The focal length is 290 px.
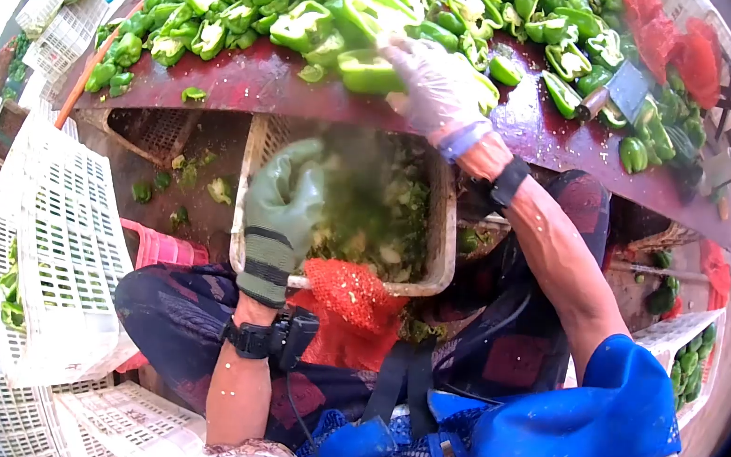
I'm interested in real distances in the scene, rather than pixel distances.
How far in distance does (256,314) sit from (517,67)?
1.711 feet

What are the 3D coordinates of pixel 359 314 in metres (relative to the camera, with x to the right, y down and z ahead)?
(-0.007, 0.122, 0.397)

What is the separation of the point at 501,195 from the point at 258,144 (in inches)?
16.55

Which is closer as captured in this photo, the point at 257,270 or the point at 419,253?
the point at 257,270

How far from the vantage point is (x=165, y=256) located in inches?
21.46

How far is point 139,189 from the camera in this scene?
0.766 m

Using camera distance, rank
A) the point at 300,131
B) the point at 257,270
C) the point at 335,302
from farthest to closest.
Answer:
1. the point at 300,131
2. the point at 335,302
3. the point at 257,270

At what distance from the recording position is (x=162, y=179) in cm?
79.0

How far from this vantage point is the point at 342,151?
0.655 meters

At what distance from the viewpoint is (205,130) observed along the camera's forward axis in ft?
2.695

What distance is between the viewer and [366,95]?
1.276 ft

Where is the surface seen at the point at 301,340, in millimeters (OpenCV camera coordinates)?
(-64, 116, 275)

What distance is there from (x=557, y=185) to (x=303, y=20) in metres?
0.432

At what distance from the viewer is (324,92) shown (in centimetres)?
40.5

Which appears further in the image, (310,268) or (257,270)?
(310,268)

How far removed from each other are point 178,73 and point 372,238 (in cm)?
54.9

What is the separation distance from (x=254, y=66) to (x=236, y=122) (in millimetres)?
474

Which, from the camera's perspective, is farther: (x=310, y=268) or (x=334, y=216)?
(x=334, y=216)

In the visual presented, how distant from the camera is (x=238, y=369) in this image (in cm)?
23.4

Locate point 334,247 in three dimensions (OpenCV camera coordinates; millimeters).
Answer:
(-62, 38, 586)

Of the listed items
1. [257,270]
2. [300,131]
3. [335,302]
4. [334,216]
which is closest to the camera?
[257,270]

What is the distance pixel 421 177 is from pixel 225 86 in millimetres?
449

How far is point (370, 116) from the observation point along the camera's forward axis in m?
0.396
